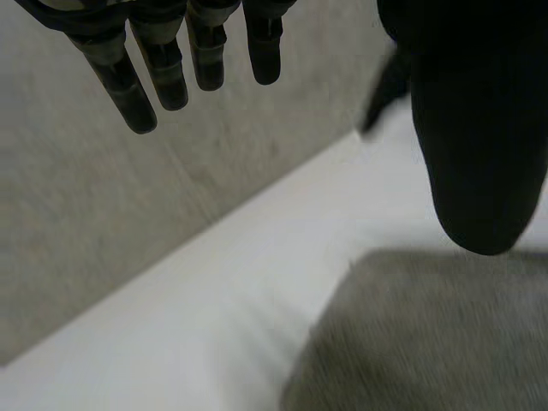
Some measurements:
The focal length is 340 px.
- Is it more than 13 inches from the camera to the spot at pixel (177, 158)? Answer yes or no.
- Yes
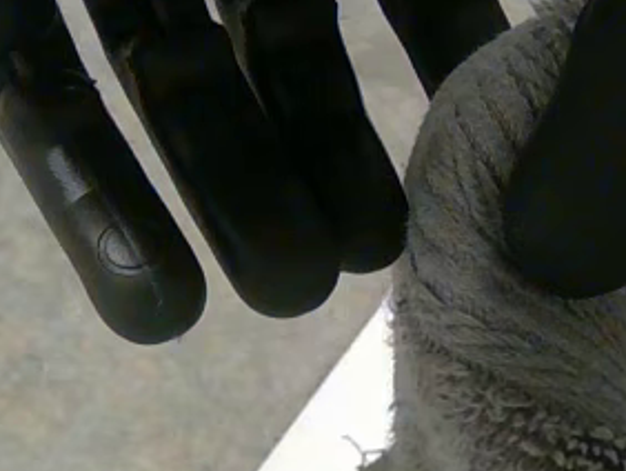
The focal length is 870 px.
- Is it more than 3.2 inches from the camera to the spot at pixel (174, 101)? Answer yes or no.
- Yes
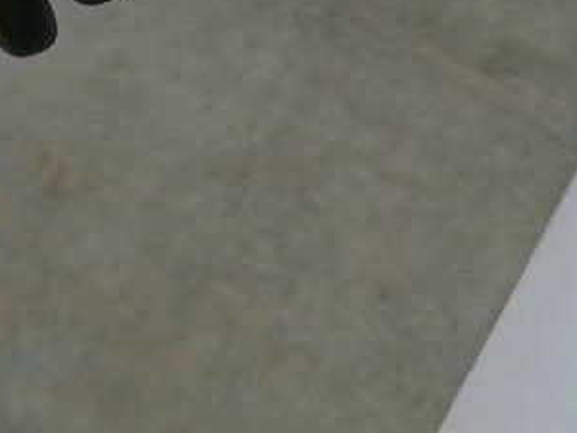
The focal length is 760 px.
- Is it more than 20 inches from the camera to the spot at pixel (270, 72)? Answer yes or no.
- Yes
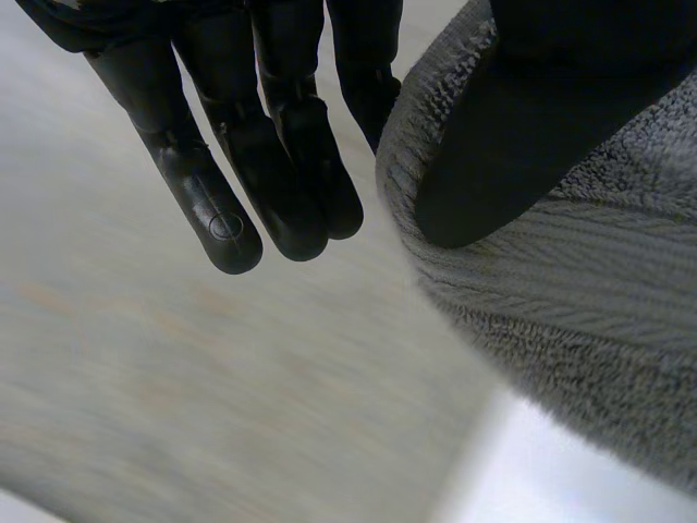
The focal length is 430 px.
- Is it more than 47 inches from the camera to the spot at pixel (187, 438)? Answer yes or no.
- No
